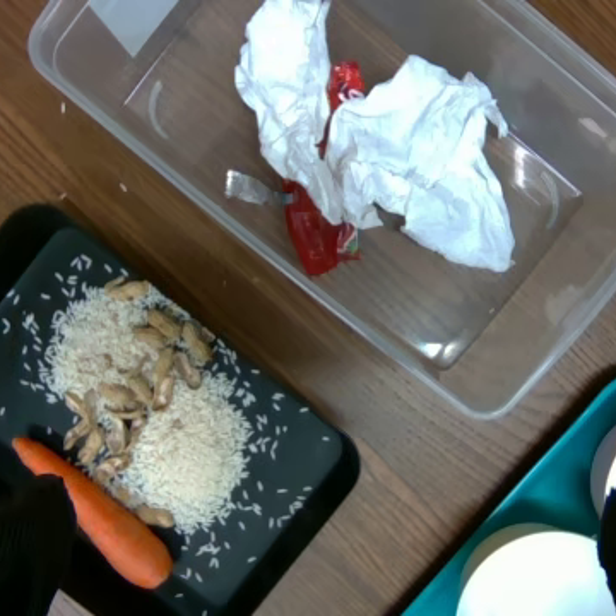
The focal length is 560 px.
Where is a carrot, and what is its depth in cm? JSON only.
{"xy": [134, 550], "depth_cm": 35.8}
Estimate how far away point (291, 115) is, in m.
0.339
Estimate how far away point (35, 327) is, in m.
0.374
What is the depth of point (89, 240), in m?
0.375
